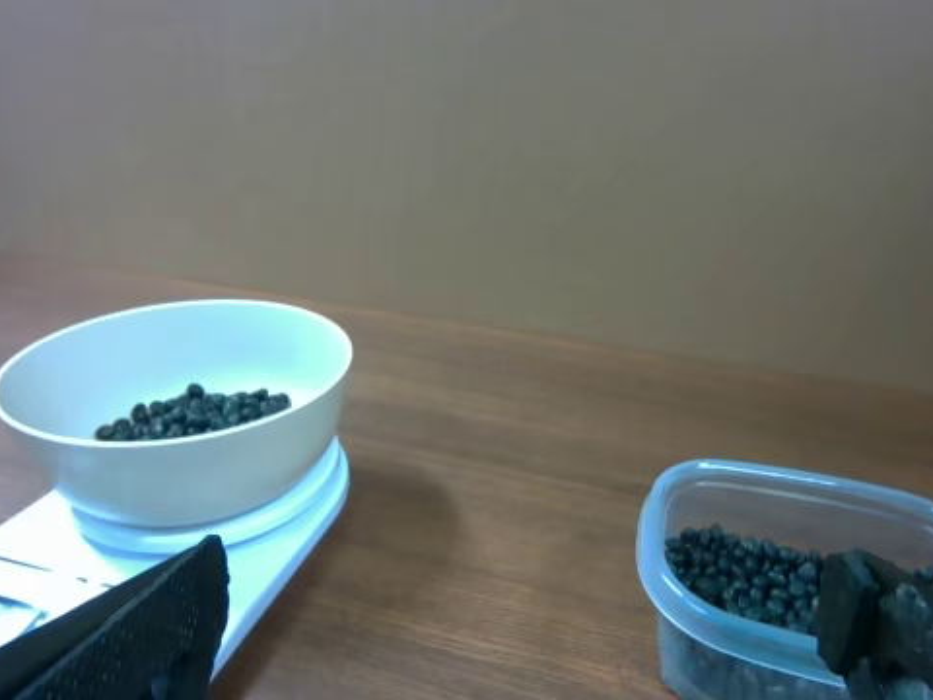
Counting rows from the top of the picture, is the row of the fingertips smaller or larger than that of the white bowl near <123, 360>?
The row number is larger for the fingertips.
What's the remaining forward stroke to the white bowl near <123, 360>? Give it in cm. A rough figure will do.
I'd say 26 cm.
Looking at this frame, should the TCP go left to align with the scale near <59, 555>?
Yes.
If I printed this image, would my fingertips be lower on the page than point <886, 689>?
No.
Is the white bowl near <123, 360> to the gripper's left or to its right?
The answer is left.
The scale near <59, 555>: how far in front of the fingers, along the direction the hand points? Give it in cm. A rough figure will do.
16 cm along the approach axis.
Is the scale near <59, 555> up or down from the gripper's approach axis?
Go down.
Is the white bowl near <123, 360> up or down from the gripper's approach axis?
The gripper should go down.
